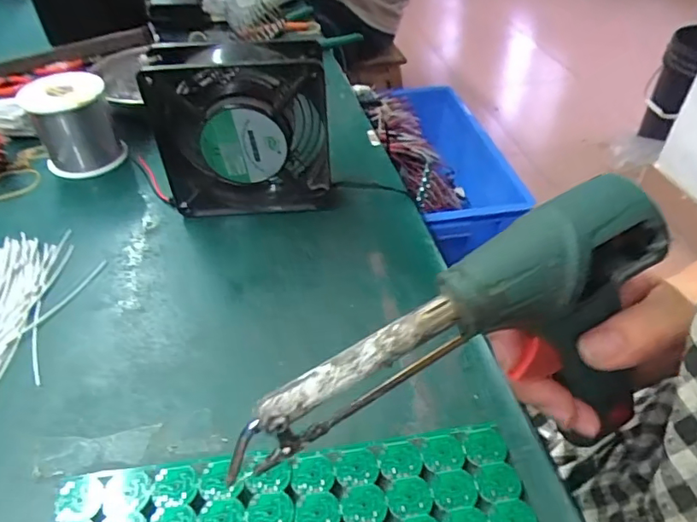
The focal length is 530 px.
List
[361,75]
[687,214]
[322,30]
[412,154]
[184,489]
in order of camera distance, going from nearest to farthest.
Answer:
[184,489] → [322,30] → [412,154] → [361,75] → [687,214]

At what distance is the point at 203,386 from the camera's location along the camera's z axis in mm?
298

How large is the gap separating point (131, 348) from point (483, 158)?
39.83 inches

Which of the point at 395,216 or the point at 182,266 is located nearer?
the point at 182,266

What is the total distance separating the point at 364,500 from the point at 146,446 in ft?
0.382

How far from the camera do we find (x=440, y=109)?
1259 millimetres

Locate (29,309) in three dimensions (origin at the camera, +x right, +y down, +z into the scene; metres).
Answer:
(-0.205, 0.031, 0.339)

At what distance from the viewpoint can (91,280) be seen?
1.189ft

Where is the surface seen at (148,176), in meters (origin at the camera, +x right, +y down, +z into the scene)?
(-0.176, -0.074, 0.463)

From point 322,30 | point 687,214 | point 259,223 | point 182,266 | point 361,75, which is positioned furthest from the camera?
point 687,214

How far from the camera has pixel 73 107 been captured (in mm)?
414

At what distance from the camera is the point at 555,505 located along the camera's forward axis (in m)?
0.251

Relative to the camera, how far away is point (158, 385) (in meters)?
0.299

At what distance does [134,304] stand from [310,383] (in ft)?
0.670

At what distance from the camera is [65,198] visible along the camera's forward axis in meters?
0.435

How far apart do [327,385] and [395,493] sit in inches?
3.71

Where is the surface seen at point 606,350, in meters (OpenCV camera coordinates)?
(0.103, 0.036, 0.211)

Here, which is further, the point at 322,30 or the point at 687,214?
the point at 687,214

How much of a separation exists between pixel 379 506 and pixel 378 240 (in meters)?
0.194

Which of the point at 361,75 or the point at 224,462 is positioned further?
the point at 361,75

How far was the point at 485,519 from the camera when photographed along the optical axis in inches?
9.40

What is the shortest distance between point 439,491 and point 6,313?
0.936ft

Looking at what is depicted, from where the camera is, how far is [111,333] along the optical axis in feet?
1.071
